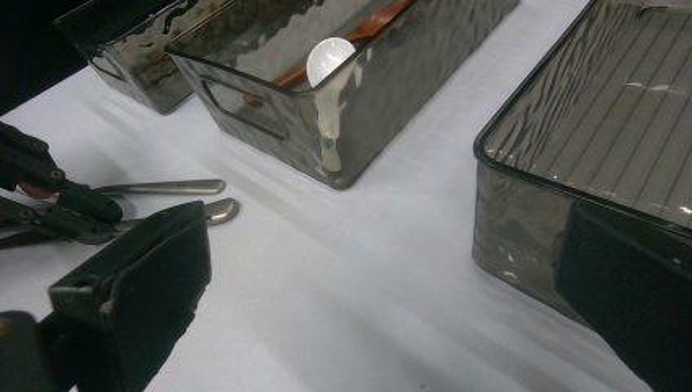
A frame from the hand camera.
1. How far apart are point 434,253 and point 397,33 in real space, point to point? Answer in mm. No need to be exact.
123
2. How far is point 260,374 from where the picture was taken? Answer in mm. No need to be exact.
167
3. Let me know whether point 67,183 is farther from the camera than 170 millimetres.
yep
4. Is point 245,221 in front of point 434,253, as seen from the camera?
nope
